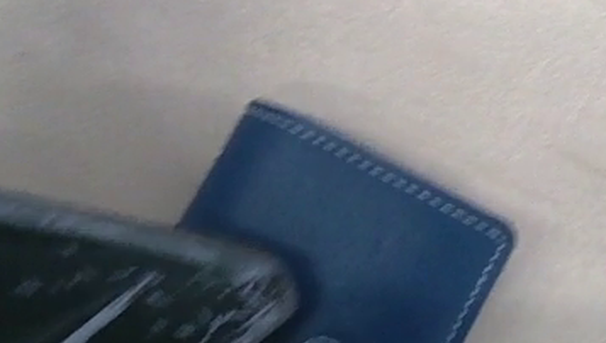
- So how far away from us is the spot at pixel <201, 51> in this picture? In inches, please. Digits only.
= 7.9
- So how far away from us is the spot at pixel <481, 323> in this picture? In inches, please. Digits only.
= 7.5
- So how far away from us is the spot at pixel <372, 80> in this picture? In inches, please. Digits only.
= 7.9
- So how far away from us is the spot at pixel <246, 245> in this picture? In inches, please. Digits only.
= 6.9
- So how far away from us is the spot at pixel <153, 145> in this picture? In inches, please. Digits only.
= 7.7
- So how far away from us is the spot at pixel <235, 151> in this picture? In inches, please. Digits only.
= 7.1
